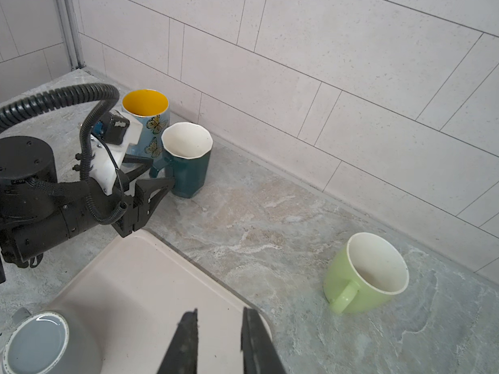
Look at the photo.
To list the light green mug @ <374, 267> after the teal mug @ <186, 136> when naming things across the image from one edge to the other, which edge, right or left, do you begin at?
Left
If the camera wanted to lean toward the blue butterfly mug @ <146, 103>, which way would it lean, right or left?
Left
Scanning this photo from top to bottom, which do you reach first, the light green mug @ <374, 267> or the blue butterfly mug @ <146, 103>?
The blue butterfly mug
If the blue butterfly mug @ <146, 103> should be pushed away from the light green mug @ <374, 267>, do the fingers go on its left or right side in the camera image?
Right
